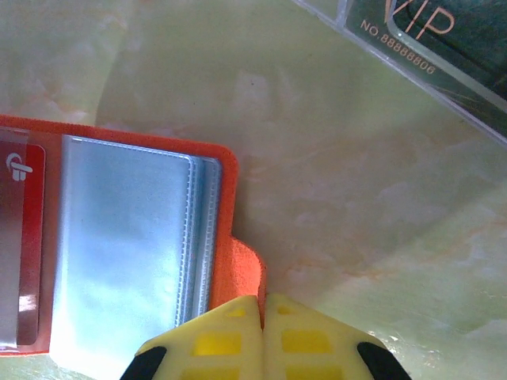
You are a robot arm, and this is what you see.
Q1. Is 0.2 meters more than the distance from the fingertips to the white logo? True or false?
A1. True

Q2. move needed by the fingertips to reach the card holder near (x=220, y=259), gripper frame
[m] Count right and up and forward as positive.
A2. (-0.014, 0.004, 0.020)

